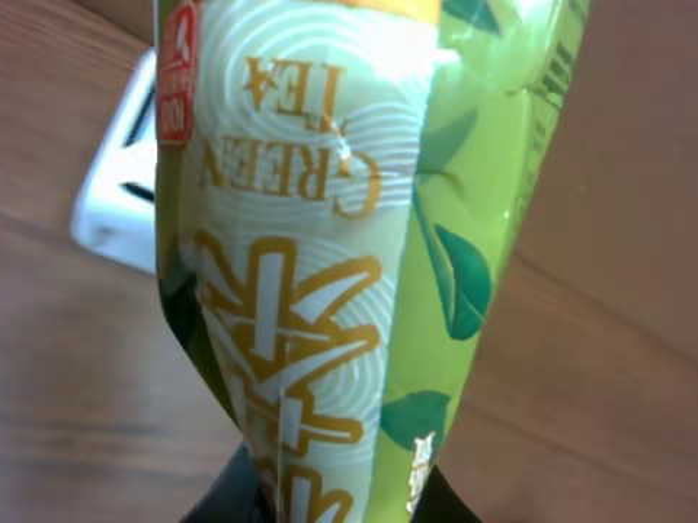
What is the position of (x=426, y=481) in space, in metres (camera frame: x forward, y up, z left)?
(0.064, -0.030, -0.010)

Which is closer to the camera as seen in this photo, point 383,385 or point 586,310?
point 383,385

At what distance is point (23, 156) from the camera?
0.947 feet

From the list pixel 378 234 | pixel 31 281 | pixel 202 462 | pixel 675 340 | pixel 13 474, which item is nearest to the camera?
pixel 378 234

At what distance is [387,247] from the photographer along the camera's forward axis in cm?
6.1

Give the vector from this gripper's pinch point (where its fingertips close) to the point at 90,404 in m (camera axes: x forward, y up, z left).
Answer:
(0.181, -0.051, 0.151)

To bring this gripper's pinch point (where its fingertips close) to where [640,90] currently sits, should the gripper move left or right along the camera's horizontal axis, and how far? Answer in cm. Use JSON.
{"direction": "right", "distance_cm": 19.1}

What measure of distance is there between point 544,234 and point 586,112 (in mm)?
159

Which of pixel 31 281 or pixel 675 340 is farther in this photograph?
pixel 675 340

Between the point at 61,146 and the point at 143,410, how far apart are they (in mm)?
180

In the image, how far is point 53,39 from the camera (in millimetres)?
314

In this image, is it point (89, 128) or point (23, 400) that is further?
point (89, 128)

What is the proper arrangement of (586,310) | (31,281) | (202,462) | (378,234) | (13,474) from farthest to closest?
(586,310)
(202,462)
(31,281)
(13,474)
(378,234)

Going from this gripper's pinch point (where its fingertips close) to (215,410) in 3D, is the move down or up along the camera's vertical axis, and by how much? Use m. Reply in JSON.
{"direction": "down", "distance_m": 0.065}

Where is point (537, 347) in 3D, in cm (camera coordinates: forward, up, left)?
(47.9, -8.7, -18.8)

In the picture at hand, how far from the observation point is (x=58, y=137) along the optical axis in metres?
0.30

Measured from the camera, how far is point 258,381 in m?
0.06

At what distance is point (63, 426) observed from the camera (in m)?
0.27

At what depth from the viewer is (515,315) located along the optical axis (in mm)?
475

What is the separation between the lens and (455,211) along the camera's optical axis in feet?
0.21

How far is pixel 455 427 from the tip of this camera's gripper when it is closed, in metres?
0.34

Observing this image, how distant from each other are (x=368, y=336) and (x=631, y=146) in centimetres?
36.6

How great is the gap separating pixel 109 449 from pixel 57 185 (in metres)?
0.17

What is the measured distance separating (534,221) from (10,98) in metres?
0.43

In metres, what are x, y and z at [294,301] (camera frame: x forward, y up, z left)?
(0.060, -0.005, 0.007)

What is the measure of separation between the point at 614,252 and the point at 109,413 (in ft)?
1.50

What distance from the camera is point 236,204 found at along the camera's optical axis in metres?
0.06
